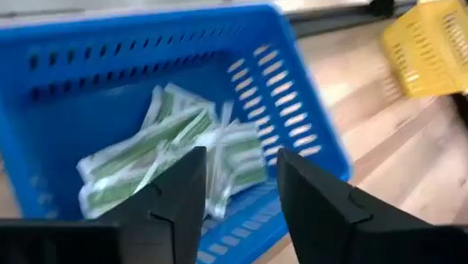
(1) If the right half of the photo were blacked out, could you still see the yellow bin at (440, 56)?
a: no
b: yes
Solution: a
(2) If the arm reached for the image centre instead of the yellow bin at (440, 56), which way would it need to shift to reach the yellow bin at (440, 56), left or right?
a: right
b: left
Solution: a
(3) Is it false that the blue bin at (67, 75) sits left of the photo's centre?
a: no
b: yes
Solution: a
